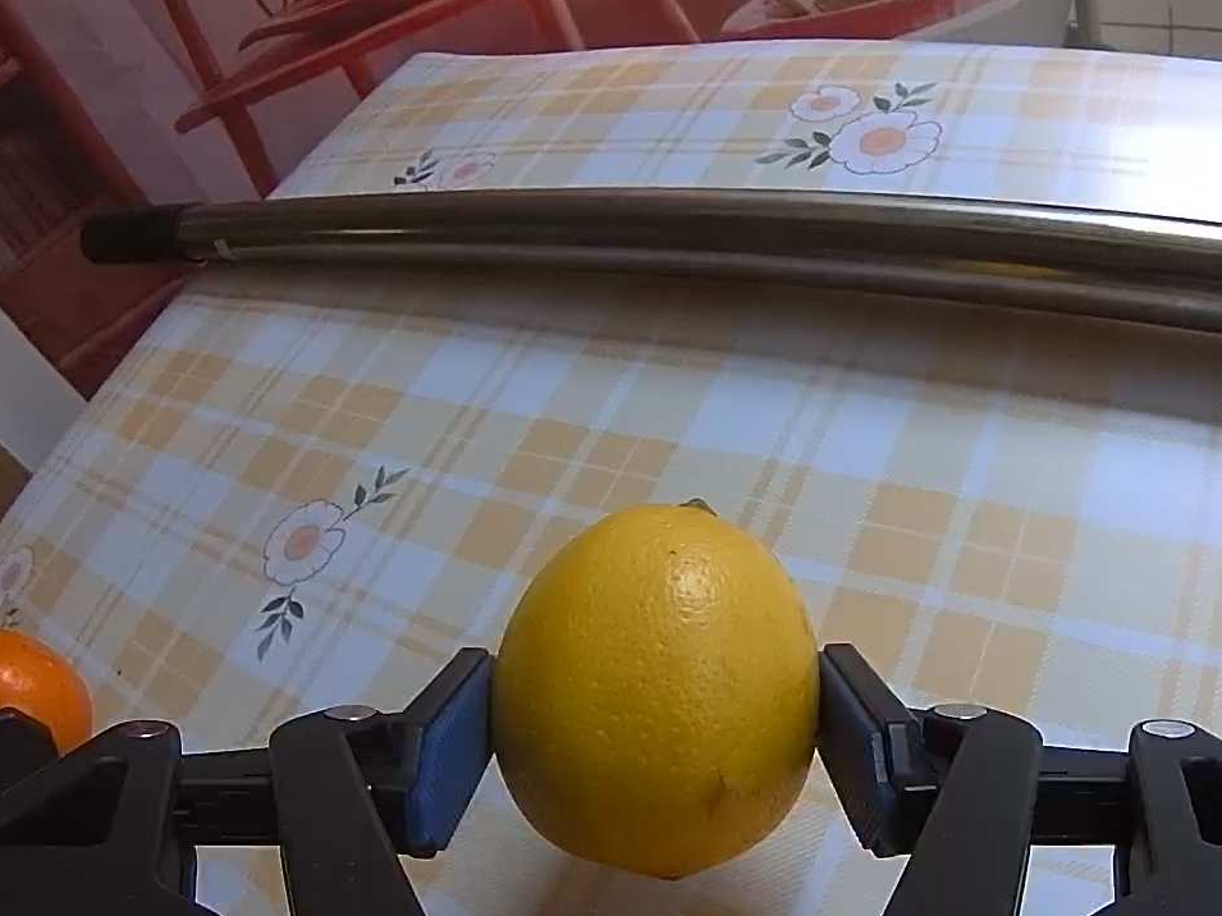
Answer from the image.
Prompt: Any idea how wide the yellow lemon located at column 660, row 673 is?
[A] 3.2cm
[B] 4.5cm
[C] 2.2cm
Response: [B] 4.5cm

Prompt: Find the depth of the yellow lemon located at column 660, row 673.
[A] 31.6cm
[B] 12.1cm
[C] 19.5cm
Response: [B] 12.1cm

